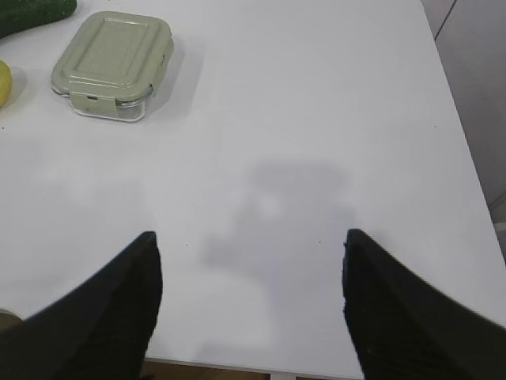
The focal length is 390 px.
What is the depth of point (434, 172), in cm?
43.9
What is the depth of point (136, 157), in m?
0.411
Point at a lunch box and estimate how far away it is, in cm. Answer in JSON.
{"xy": [113, 64], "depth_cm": 40.7}
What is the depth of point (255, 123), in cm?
45.5
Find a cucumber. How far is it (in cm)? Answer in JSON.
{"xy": [35, 14], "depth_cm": 50.8}
